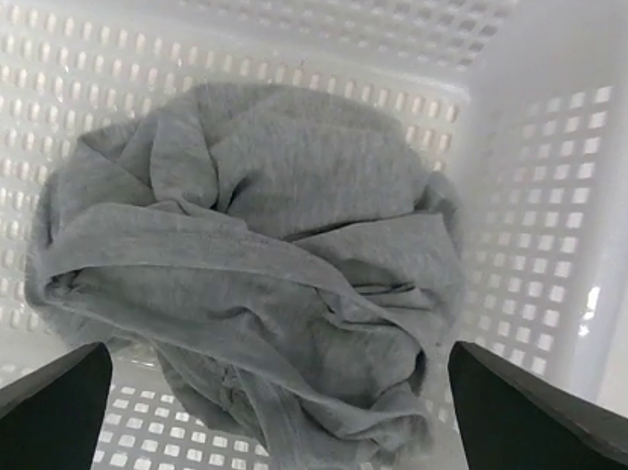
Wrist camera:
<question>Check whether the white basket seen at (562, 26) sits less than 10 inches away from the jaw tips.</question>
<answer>yes</answer>
